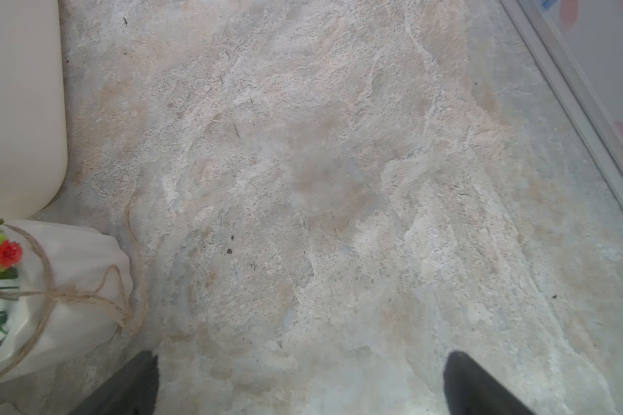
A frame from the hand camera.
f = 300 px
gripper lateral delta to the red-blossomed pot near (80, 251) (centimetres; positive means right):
-16
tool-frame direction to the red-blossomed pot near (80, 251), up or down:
down
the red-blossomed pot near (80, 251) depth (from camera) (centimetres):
22
